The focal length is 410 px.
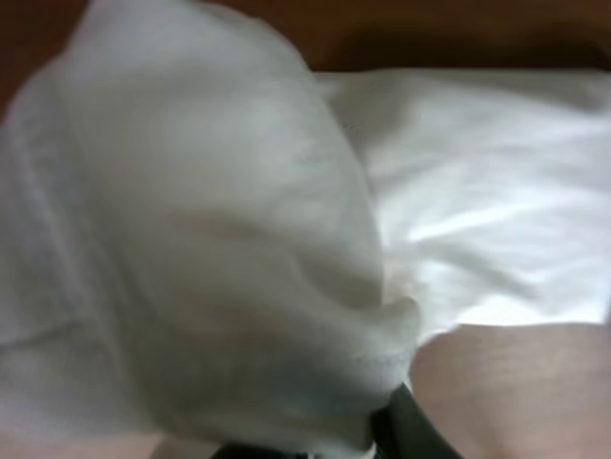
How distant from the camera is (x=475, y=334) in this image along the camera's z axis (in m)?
0.29

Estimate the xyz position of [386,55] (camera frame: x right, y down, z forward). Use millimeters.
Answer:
(44, -95, 222)

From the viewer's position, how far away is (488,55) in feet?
0.73

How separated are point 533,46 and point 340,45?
111 millimetres

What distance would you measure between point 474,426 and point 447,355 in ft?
0.25

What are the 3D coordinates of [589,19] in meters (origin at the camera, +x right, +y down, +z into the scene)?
(0.161, -0.119, 0.219)

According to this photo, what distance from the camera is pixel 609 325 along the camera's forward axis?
29.1 cm

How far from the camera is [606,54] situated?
225 millimetres

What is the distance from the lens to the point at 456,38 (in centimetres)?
22.0

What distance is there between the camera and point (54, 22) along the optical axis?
211 millimetres

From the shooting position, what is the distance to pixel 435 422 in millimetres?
312

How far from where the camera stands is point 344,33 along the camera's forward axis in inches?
8.56

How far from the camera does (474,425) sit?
1.035 feet

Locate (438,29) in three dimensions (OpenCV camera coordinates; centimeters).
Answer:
(7.2, -10.8, 21.8)

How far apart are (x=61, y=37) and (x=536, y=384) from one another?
14.96 inches

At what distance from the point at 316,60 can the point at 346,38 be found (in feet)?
0.07
